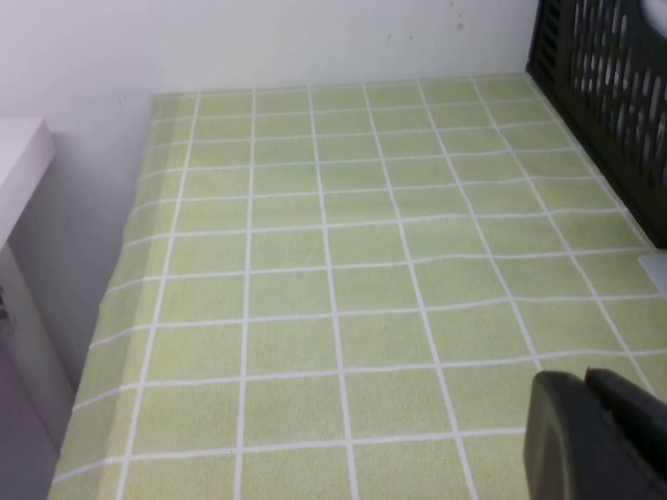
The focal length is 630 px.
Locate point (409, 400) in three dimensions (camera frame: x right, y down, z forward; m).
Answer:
(0.035, 0.069, 0.306)

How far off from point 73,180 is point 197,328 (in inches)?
13.63

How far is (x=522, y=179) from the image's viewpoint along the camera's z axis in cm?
45.7

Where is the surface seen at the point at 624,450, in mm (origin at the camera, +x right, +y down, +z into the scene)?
(39, 26, 86)

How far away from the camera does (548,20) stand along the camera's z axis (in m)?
0.545

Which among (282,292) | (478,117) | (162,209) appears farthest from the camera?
(478,117)

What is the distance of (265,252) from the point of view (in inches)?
15.63

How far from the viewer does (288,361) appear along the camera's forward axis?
0.326 m

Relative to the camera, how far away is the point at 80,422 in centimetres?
30.3

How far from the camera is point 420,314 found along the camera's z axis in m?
0.352

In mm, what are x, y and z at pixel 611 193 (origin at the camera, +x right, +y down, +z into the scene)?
(191, -44, 443)

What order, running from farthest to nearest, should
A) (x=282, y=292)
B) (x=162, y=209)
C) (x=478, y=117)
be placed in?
(x=478, y=117), (x=162, y=209), (x=282, y=292)

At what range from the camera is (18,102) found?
563 mm

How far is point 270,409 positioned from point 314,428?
0.078 feet

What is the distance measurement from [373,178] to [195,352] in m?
0.196

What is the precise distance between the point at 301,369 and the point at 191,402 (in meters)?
0.056

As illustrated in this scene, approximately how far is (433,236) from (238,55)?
271 mm

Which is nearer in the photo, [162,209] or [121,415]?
[121,415]

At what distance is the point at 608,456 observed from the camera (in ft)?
0.277

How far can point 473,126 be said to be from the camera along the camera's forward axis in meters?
0.522

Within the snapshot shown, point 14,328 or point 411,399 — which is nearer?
point 411,399

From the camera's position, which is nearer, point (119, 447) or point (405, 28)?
point (119, 447)

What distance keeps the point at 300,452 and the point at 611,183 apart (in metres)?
0.302
